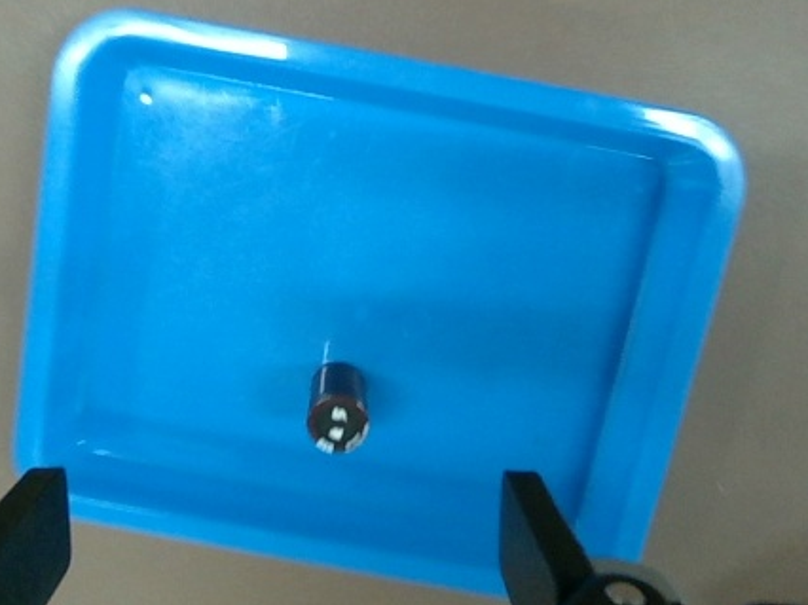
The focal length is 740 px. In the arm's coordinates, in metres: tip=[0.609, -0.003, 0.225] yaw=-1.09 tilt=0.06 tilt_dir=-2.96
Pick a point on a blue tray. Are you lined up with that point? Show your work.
Blue tray: at (268, 207)
Going straight down, the gripper lands at: (318, 289)
Offset right in the picture ≈ -0.024 m
Offset up in the picture ≈ 0.044 m
Picture right, in the arm's axes = (cos(yaw), sin(yaw)) = (cos(-1.09), sin(-1.09)) = (0.462, -0.887)
Picture up, in the arm's axes = (-sin(yaw), cos(yaw)) = (0.887, 0.462)
Move = offset right · picture right + offset up · picture up = -0.024 · (0.462, -0.887) + 0.044 · (0.887, 0.462) = (0.028, 0.042) m
Target = tip + move = (0.609, -0.003) + (0.028, 0.042) = (0.637, 0.039) m
Distance to move = √(0.028² + 0.042²) = 0.050 m
Lined up (within 0.02 m)? 0.050 ≥ 0.02, so no
